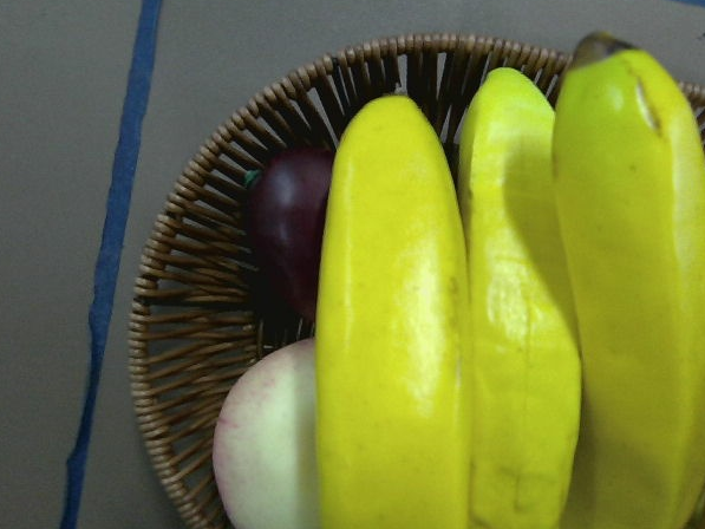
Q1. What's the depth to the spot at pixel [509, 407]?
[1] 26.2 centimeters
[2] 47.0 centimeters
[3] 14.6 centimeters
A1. [3]

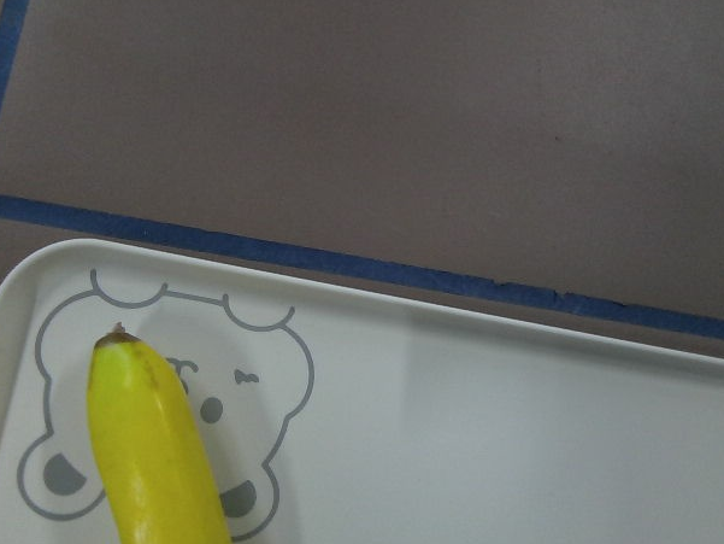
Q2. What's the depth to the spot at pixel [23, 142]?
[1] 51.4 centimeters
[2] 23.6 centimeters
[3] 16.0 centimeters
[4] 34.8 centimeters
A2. [2]

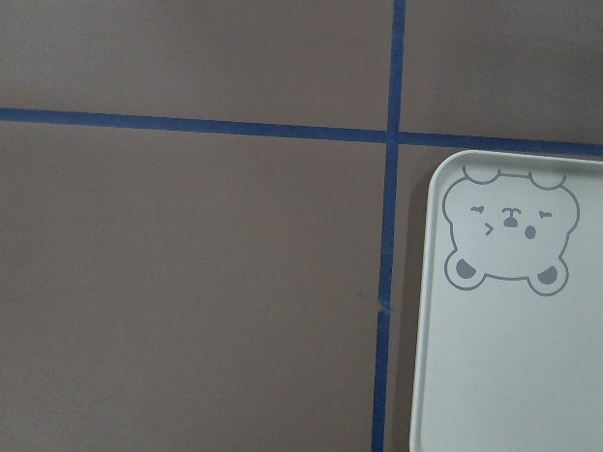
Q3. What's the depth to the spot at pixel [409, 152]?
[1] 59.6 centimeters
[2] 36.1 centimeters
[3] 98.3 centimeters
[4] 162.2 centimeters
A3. [2]

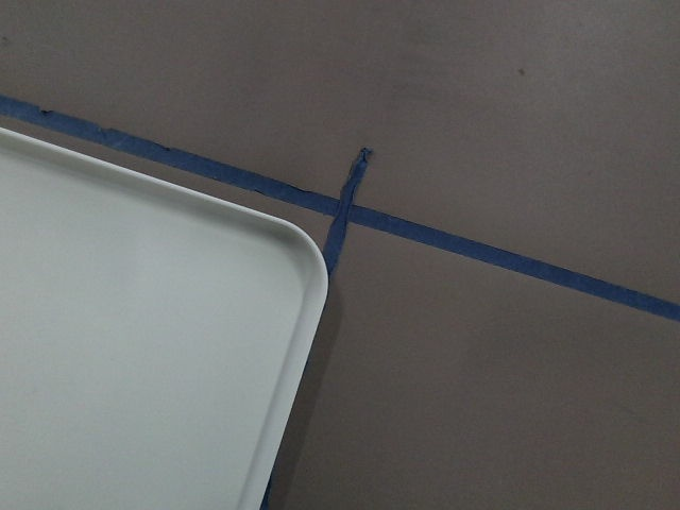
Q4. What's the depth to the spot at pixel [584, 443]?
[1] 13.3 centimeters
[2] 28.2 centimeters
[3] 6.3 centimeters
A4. [2]

